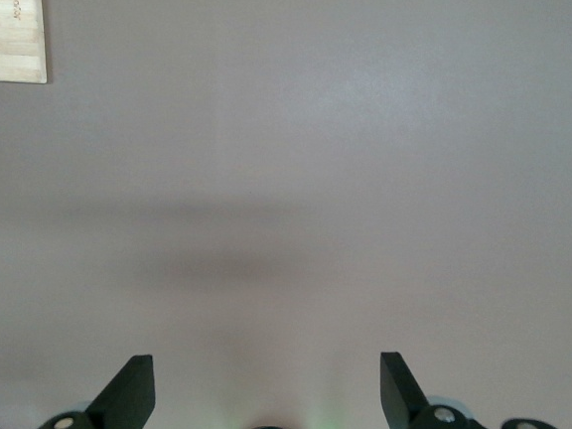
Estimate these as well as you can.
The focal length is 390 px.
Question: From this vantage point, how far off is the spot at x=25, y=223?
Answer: 63.4 cm

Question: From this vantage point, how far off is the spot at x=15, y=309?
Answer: 66.6 cm

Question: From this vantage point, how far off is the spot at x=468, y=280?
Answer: 61.2 cm

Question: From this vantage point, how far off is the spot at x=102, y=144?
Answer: 60.2 cm

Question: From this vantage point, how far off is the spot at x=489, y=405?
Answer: 65.3 cm

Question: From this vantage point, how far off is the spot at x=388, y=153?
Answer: 58.0 cm

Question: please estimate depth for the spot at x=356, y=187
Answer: 59.3 cm

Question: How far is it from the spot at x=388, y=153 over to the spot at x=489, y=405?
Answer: 47.6 cm

